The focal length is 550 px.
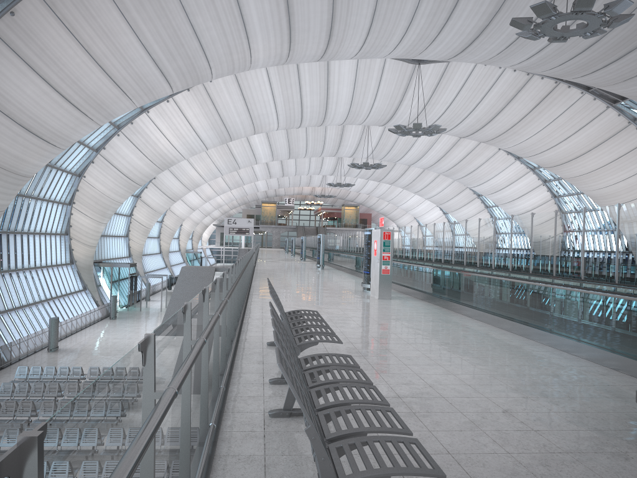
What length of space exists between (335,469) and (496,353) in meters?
5.52

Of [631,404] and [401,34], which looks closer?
[631,404]

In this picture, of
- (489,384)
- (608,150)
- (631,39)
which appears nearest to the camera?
(489,384)

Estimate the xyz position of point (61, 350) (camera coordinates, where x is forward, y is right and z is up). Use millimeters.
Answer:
(30477, -14211, -6169)

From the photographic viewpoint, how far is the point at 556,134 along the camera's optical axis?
44324mm

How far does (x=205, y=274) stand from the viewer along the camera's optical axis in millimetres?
27025

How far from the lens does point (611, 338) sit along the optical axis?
22.3 ft

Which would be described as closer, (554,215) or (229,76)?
(554,215)

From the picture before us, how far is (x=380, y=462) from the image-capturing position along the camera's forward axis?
93.4 inches

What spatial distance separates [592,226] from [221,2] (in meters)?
18.3

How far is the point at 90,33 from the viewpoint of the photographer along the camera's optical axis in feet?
71.9

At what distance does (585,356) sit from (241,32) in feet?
71.4

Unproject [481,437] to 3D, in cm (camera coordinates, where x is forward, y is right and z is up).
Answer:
(408, 120, -147)

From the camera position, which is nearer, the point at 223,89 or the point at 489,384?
the point at 489,384

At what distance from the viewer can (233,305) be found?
762 cm

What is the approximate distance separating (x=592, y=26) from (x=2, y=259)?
1233 inches

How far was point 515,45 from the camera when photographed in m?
28.4

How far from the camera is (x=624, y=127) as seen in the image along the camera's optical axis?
42.0 metres

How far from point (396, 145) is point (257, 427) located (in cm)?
5927

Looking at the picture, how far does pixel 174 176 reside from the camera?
58971 millimetres

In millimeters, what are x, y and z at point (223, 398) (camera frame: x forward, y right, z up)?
(4829, -830, -1391)

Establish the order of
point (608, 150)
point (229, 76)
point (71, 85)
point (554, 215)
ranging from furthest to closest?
1. point (608, 150)
2. point (229, 76)
3. point (71, 85)
4. point (554, 215)

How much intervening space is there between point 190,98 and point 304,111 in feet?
30.1
